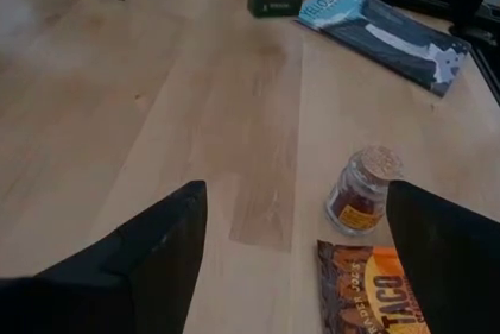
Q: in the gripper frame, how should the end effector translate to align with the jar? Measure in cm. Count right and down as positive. (5.0, 7.7)
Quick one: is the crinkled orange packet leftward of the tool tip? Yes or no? no
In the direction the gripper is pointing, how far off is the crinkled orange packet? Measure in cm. 8.9
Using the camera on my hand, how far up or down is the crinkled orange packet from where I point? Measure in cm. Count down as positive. 12.7
